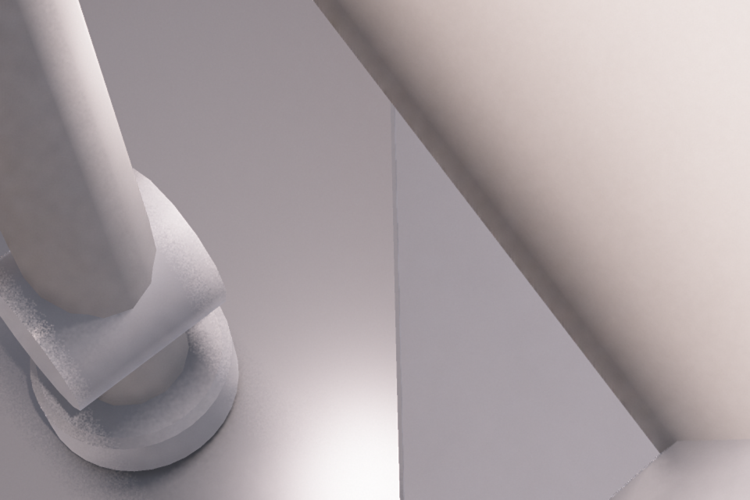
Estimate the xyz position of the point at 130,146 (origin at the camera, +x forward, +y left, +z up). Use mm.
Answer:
(817, 131, 55)

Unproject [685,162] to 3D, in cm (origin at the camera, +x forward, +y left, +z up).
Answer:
(15.7, -3.2, 0.9)

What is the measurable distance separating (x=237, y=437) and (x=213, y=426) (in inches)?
0.60

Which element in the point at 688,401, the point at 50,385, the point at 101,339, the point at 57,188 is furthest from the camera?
the point at 50,385

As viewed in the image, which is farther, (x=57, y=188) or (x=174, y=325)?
(x=174, y=325)

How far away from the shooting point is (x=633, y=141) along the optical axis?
0.520ft

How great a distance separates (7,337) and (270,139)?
17.2cm

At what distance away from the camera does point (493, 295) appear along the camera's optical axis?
1.458 m

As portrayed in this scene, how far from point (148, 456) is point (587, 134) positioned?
572 mm

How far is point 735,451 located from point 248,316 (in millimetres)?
609

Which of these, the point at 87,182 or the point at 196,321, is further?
the point at 196,321

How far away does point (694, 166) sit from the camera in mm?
157

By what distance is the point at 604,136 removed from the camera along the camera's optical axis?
0.160m

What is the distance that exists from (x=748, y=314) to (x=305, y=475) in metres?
0.575

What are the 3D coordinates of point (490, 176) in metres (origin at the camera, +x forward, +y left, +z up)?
(0.172, -0.013, 0.008)

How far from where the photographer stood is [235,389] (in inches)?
28.95

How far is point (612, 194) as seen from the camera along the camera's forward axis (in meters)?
0.161

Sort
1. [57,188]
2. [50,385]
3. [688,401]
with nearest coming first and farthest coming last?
[688,401] → [57,188] → [50,385]

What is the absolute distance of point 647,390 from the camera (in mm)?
172

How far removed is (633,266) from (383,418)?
57.6cm

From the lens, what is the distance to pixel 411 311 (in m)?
1.453

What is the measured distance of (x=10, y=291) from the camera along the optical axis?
2.044 ft

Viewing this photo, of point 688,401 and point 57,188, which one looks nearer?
point 688,401
